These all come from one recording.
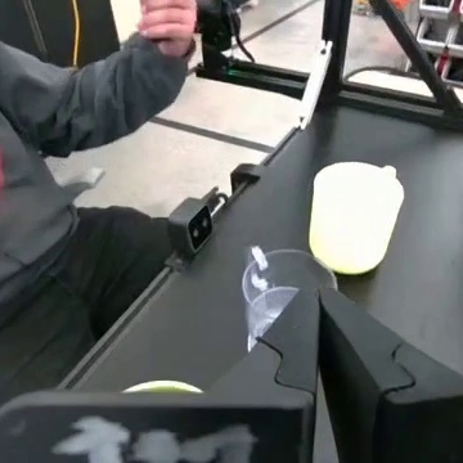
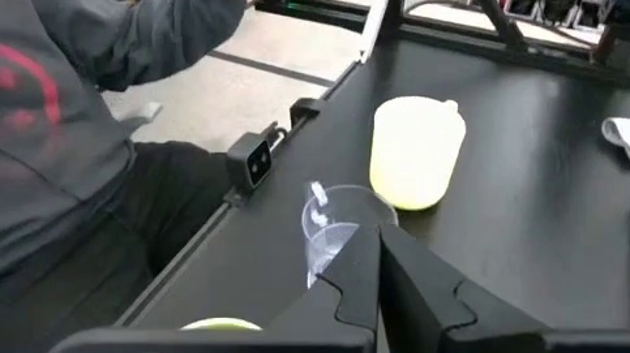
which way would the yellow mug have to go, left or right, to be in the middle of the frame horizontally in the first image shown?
left

